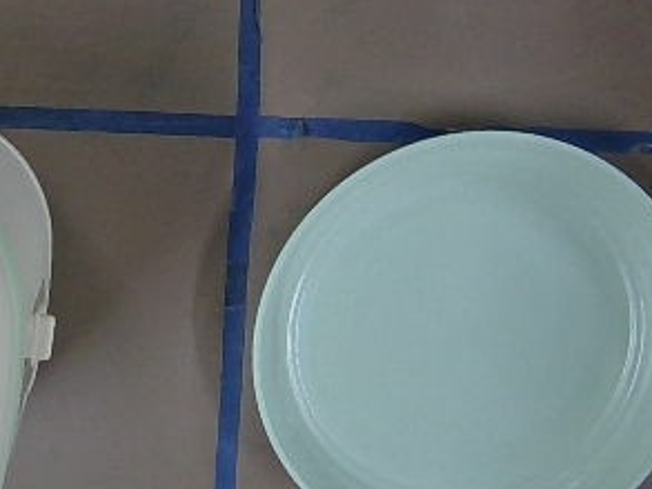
the point at column 624, row 241 depth: 49.2 centimeters.
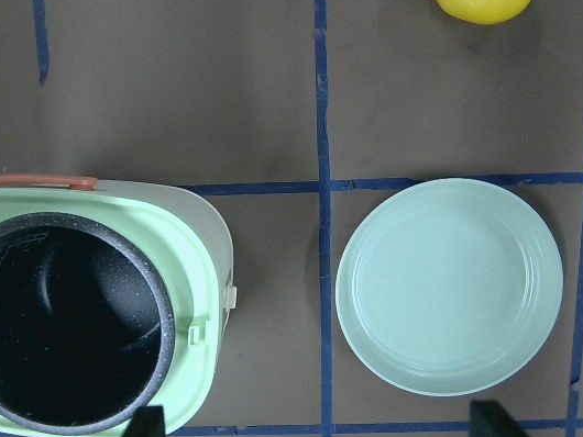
the point at column 493, row 423 depth: 13.2 centimeters.
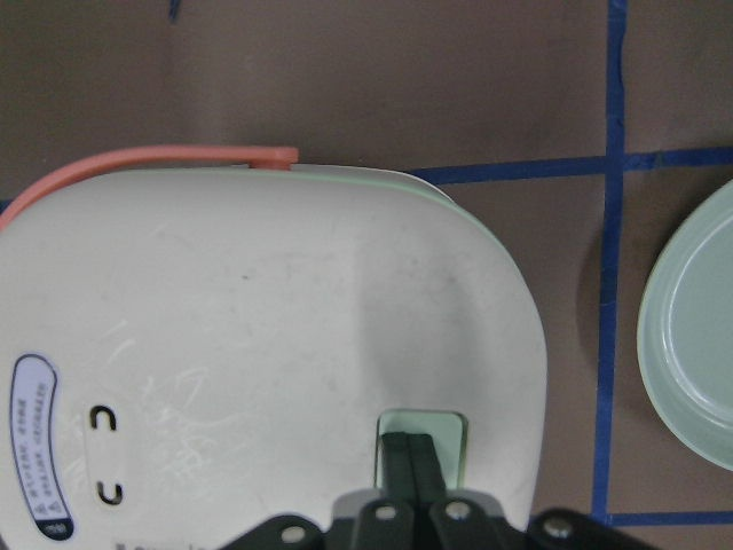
the point at column 450, row 246 depth: 14.8 centimeters.
